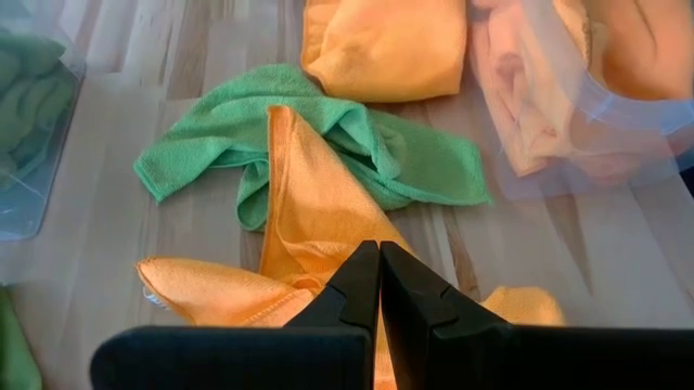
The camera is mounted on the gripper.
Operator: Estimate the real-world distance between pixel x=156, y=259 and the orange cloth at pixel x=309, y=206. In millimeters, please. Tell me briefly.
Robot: It comes to 117 mm.
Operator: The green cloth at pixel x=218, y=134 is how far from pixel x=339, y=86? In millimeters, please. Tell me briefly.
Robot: Straight line: 120 mm.
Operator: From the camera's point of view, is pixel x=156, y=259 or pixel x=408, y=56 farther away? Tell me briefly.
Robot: Pixel x=408, y=56, I'd say.
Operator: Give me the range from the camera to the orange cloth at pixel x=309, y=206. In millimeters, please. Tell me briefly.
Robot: 287 mm, roughly.
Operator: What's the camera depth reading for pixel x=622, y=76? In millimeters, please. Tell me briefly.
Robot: That's 249 mm.
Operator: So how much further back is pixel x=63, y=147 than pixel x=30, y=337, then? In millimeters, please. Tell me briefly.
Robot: Depth difference is 72 mm.
